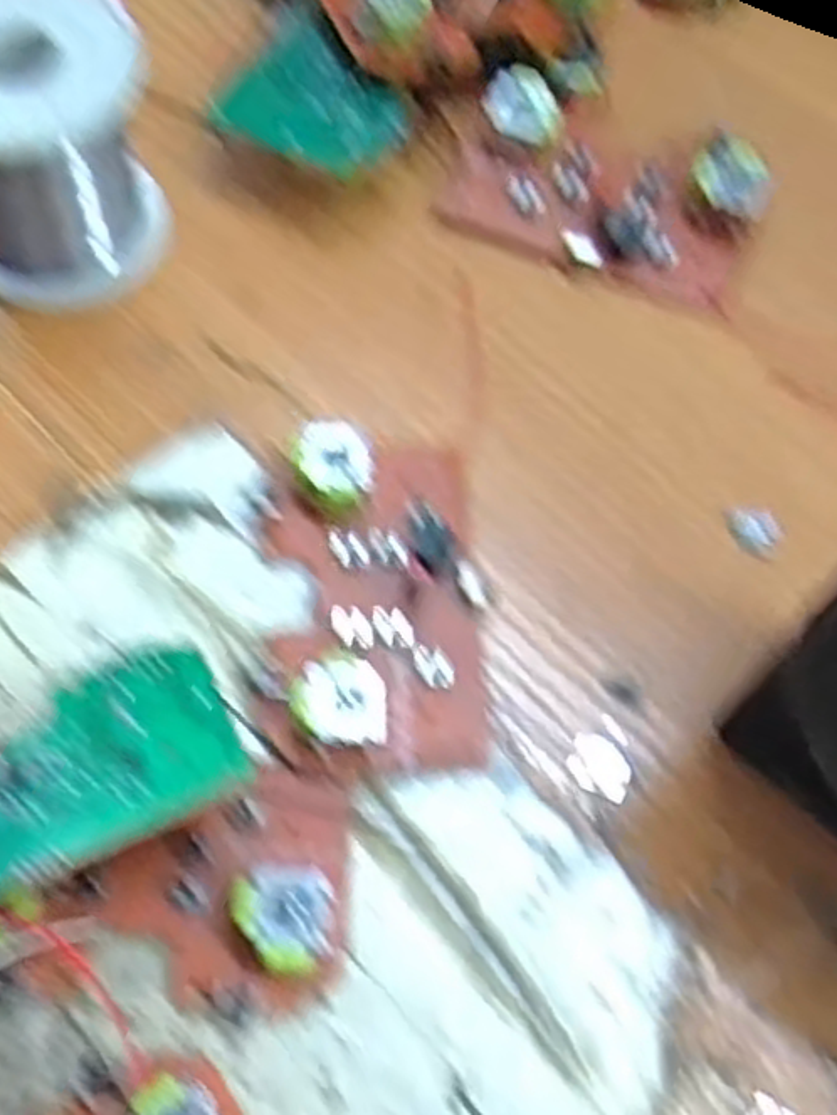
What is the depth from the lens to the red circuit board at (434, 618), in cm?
27.1
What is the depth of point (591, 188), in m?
0.315
